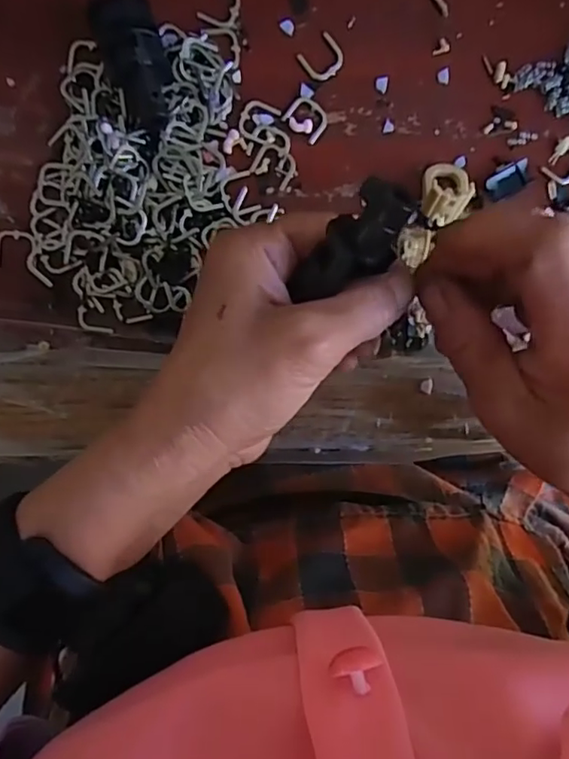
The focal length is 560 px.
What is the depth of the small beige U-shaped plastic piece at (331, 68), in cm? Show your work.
Edge pixels: (306, 74), (339, 45)
True size ≈ 2.1 cm
Apparent size = sqrt((339 - 306)^2 + (74 - 45)^2) = 44 px
Distance = focal length * true size / apparent size = 560 * 2.1 / 44 = 26.7 cm
